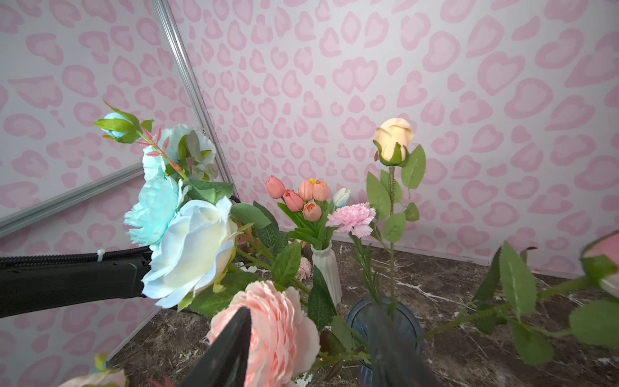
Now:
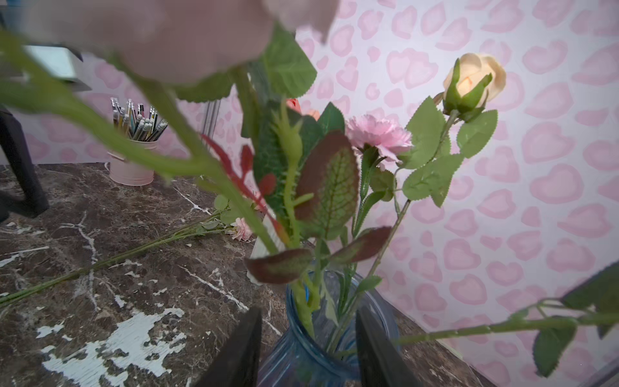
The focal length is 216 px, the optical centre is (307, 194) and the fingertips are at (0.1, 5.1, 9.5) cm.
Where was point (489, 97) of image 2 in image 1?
[409, 144]
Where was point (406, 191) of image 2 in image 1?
[388, 236]
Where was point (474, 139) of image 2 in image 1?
[414, 173]
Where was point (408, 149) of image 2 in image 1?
[375, 213]
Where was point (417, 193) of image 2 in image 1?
[393, 237]
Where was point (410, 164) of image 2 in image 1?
[381, 215]
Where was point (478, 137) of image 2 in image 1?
[416, 170]
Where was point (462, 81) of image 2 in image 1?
[384, 150]
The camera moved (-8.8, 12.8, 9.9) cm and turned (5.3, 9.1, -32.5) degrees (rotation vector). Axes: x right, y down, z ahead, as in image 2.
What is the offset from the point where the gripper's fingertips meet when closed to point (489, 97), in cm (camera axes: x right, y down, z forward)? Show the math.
In image 1: (409, 144)
Lens distortion: small
With the camera's turn undone = (409, 144) rotated by (-5.3, -9.1, 32.5) degrees = (375, 215)
Parallax in y = 215 − 97 = 118 px
Pixels from centre = 215 − 194 = 21 px
Depth = (focal length × move down − pixels from centre × move ahead) / parallax = (216 × 12.8 − 21 × 9.9) / 118 = (2764.8 − 207.9) / 118 = 2556.9 / 118 = 21.7 cm
Right of the camera ≈ 18.3 cm
Down from the camera ≈ -9.0 cm
From the fingertips = (right, down, depth) − fingertips = (18.3, -9.0, 21.7) − (0.1, 5.1, 9.5) = (18.2, -14.1, 12.2) cm
Between the fingers? no
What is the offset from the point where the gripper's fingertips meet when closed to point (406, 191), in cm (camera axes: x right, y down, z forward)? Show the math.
In image 1: (388, 236)
Lens distortion: small
With the camera's turn undone = (388, 236) rotated by (-5.3, -9.1, 32.5) degrees = (314, 282)
Parallax in x = 314 − 406 = -92 px
Pixels from centre = 314 − 307 = 7 px
Depth = (focal length × move right − pixels from centre × move ahead) / parallax = (216 × (-8.8) − 7 × 9.9) / (-92) = (-1900.8 − 69.3) / (-92) = -1970.1 / (-92) = 21.4 cm
Right of the camera = (x − centre x) × depth / focal length = (406 − 307) × 21.4 / 216 = 9.8 cm
Down from the camera = (y − centre y) × depth / focal length = (191 − 194) × 21.4 / 216 = -0.3 cm
From the fingertips = (right, down, depth) − fingertips = (9.8, -0.3, 21.4) − (0.1, 5.1, 9.5) = (9.7, -5.4, 11.9) cm
Between the fingers? no
